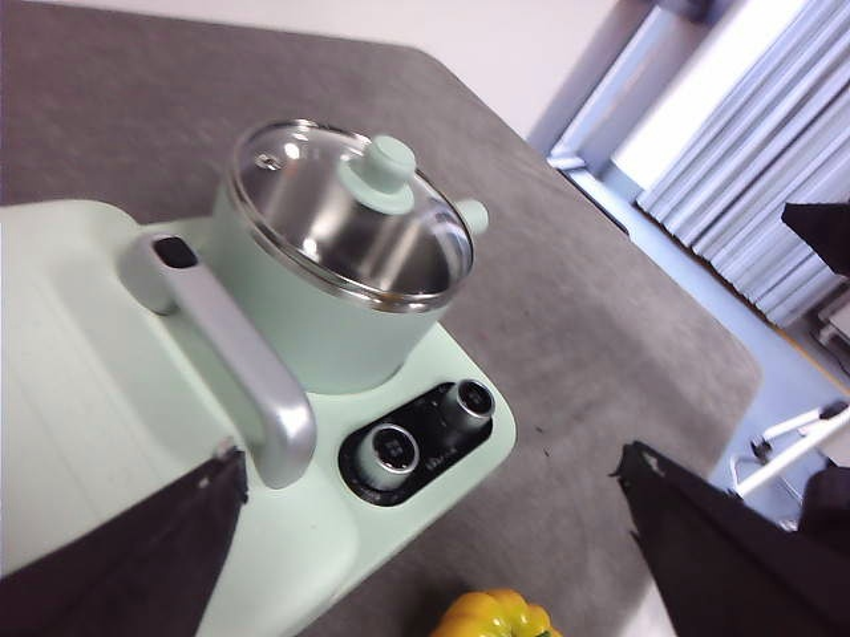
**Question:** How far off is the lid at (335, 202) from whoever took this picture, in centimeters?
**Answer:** 33.7 centimeters

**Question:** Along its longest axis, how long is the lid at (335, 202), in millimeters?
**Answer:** 152 millimeters

